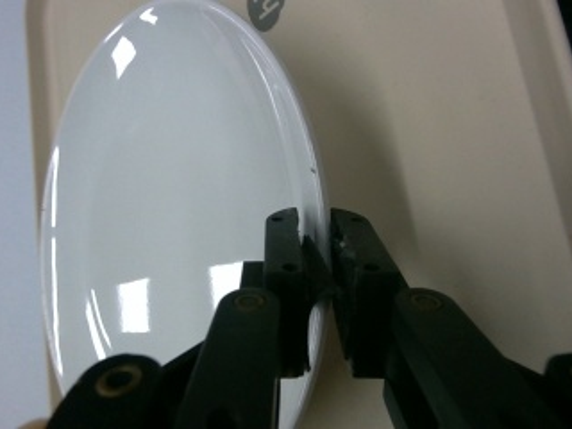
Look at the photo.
Depth of point 143,45 from the viewer? No need to be exact. Spell it out.
=> eighteen centimetres
So how far away from us is point 513,77 in this picture? No need to be exact. Spell it out.
=> eleven centimetres
For point 133,315 and point 277,201, which is farther from the camera?
=> point 133,315
